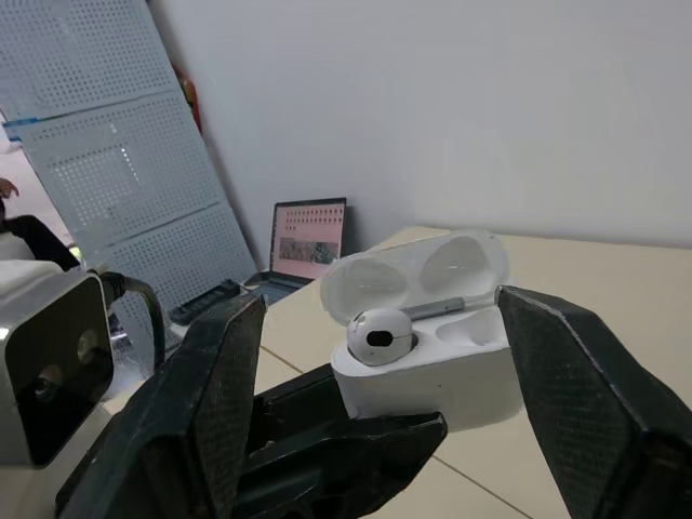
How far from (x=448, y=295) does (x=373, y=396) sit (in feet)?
0.116

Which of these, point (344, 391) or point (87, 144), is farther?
point (87, 144)

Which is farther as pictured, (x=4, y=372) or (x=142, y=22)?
(x=142, y=22)

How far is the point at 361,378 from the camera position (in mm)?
106

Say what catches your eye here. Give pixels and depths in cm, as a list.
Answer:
- laptop (307, 240): 97.5 cm
- white earbud case (433, 368): 10.5 cm

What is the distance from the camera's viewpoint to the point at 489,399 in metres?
0.109

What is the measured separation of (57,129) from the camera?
1054 millimetres

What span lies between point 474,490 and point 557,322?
275mm

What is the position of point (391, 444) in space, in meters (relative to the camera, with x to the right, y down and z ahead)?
(0.011, 0.046, 0.103)

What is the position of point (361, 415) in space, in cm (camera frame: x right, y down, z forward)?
(0.4, 4.1, 11.0)

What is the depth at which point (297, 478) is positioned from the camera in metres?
0.103

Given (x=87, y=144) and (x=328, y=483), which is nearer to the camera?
(x=328, y=483)

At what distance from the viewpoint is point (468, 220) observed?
74.9cm

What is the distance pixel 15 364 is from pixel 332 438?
0.072 metres

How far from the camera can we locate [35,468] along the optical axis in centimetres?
9.7

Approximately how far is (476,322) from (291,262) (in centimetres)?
92.1

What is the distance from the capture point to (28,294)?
0.336ft

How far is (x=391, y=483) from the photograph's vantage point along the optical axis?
0.107 metres
